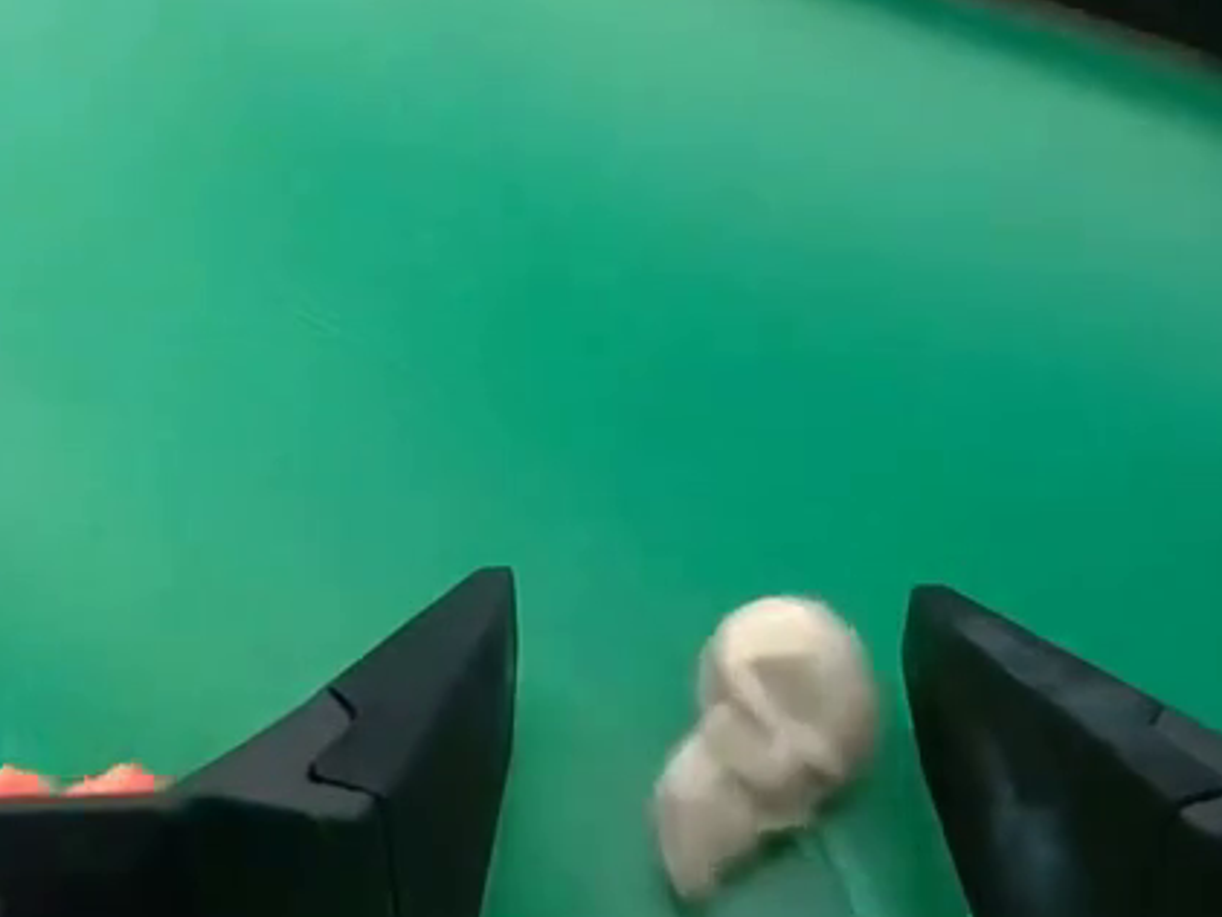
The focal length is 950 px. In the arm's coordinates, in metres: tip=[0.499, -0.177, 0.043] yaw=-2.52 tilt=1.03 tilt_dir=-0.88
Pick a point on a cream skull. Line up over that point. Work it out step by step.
Cream skull: pixel (770, 738)
Going straight down, the gripper lands at: (717, 666)
Error right in the image ≈ 0.005 m
Error up in the image ≈ -0.011 m
Image right, in the arm's axes = (cos(yaw), sin(yaw)) = (cos(-2.52), sin(-2.52)) = (-0.813, -0.582)
Image up, in the arm's axes = (-sin(yaw), cos(yaw)) = (0.582, -0.813)
Move = error right × image right + error up × image up = 0.005 × (-0.813, -0.582) + (-0.011) × (0.582, -0.813) = (-0.010, 0.006) m
New position = tip + move = (0.499, -0.177) + (-0.010, 0.006) = (0.489, -0.171) m
Distance to move = √((-0.010)² + 0.006²) = 0.012 m
Lined up already (within 0.02 m)? 0.012 < 0.02, so yes
